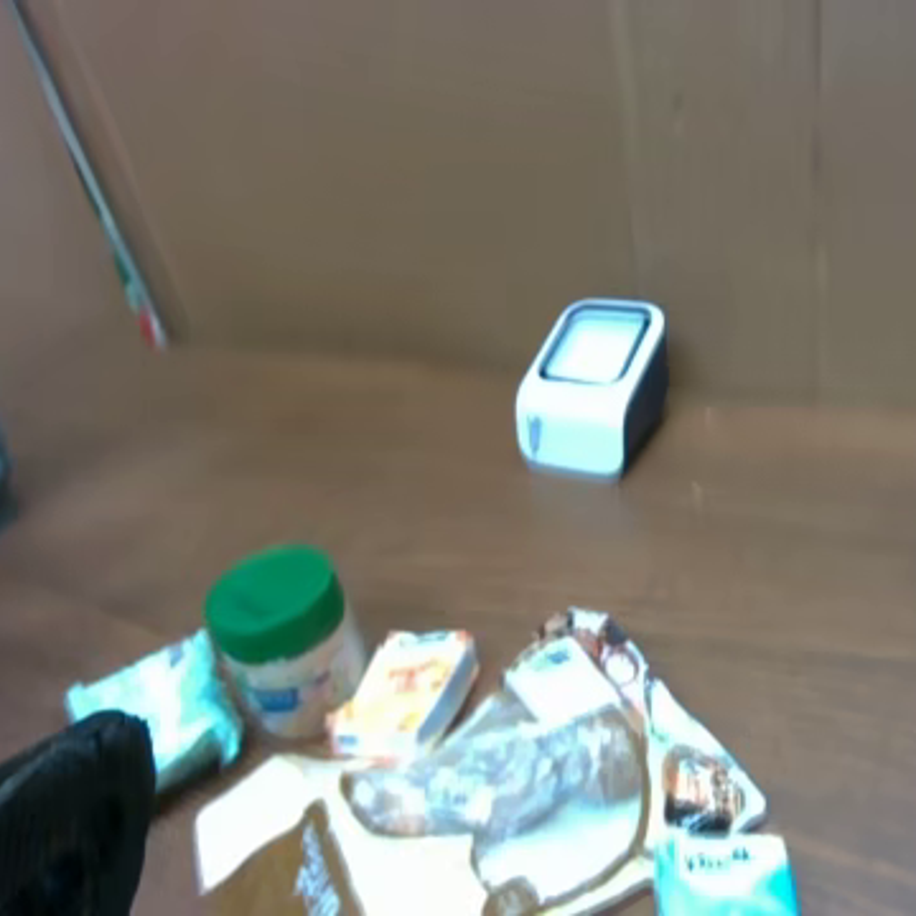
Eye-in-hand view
Operator: Please tell me how long the jar is. No need to be exact.
Robot: 0.09 m
Operator: In this image, is the jar narrower than 0.095 m?
Robot: Yes
Operator: Find the distance between the teal pack at pixel 721,874 and the camera. No need to be exact.
Robot: 0.32 m
